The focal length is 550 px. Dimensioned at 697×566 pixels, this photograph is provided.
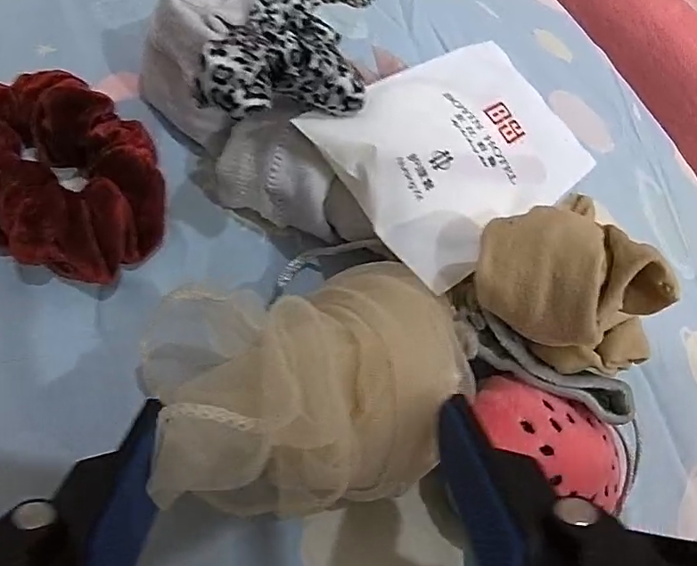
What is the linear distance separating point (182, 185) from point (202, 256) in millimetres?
29

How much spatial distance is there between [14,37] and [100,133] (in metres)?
0.099

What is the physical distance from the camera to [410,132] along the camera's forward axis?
0.529 ft

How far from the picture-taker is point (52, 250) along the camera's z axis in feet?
0.459

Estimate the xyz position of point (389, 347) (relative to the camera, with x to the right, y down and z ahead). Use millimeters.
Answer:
(10, 15, 125)

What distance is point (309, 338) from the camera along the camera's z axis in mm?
120

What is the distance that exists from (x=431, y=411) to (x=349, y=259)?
67 mm

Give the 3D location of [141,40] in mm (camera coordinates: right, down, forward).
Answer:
(-91, -108, 214)

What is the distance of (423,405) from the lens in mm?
124

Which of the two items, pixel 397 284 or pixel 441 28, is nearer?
pixel 397 284

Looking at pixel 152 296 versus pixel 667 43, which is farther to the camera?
pixel 667 43

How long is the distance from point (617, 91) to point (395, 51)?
183 mm

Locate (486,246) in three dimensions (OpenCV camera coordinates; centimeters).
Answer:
(3.8, -1.0, 14.7)

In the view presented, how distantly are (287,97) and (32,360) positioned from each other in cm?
10.8

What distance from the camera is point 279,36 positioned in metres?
0.144

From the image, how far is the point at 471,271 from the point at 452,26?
0.689 feet

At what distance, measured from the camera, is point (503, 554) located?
0.247ft

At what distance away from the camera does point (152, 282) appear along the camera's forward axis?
0.165 m

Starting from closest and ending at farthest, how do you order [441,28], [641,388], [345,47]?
1. [641,388]
2. [345,47]
3. [441,28]

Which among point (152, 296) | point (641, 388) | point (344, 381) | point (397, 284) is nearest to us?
point (344, 381)

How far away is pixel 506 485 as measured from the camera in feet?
0.281

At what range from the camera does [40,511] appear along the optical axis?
71mm

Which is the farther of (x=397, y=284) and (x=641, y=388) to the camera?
(x=641, y=388)
